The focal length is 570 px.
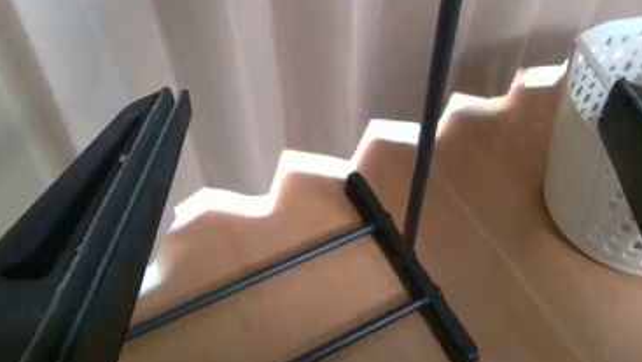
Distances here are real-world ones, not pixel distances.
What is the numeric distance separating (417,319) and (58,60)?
2.189 feet

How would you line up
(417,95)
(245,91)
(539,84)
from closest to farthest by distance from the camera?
(245,91) → (417,95) → (539,84)

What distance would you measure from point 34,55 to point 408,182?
0.726m

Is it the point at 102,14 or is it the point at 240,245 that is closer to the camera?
the point at 102,14

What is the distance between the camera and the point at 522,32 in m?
1.107

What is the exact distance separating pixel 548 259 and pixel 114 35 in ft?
2.663

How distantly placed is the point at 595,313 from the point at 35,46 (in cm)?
92.6

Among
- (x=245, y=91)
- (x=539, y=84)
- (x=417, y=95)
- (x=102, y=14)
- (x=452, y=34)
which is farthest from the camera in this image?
(x=539, y=84)

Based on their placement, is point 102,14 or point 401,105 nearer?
point 102,14

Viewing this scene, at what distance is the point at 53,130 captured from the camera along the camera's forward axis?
0.749 metres

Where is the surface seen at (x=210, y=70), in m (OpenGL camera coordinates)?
(-0.160, 0.163, -0.834)

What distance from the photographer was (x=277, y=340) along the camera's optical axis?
949 millimetres

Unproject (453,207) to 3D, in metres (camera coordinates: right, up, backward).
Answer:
(0.259, -0.049, -1.105)

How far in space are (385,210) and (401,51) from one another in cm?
29.8

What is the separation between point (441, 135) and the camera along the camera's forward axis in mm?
1219

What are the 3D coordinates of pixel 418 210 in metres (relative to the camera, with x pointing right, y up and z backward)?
(0.152, -0.044, -0.881)

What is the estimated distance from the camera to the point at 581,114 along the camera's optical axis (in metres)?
0.839

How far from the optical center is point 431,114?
0.705 m

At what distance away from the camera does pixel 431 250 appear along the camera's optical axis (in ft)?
3.432

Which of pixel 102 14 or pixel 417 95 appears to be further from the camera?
pixel 417 95

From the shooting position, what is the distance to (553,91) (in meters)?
1.301

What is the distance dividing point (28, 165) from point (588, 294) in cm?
92.0

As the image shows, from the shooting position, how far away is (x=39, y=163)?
0.839 metres
